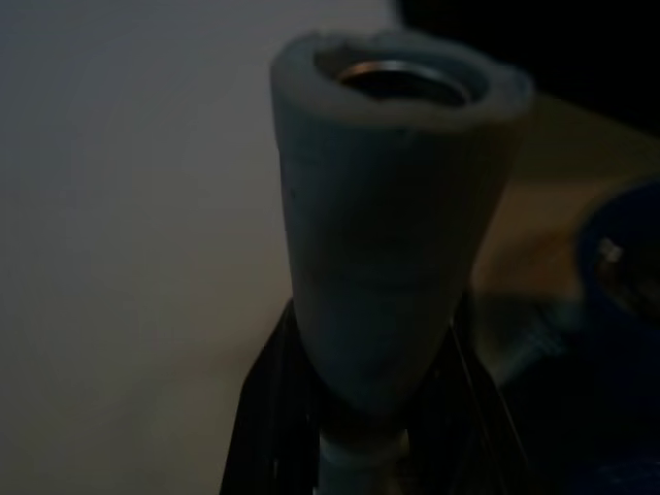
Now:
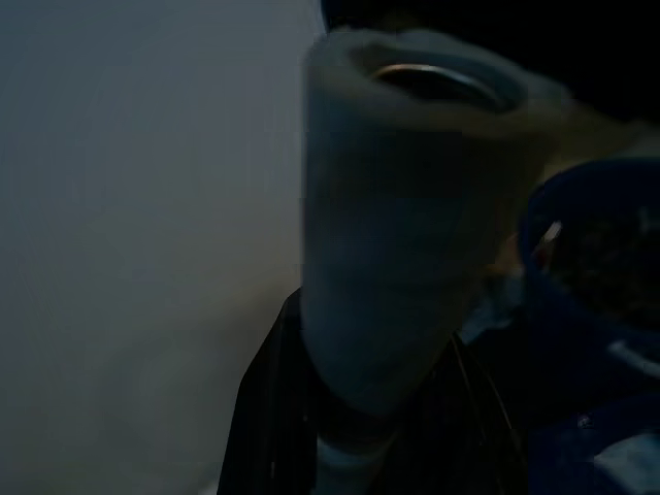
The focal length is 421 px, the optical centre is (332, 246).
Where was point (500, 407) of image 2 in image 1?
on the gripper
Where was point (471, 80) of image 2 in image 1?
on the gripper
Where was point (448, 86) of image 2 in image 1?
on the gripper
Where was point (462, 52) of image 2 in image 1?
on the gripper
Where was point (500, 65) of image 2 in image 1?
on the gripper
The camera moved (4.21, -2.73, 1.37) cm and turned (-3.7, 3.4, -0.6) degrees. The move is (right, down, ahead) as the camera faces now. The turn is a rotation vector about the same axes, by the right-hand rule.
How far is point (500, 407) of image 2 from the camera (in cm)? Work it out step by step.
In image 1: it moves with the camera, so can't triangulate
Depth by eye ≈ 6.8 cm
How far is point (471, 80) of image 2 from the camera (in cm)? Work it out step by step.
In image 1: it moves with the camera, so can't triangulate
Depth by eye ≈ 6.4 cm
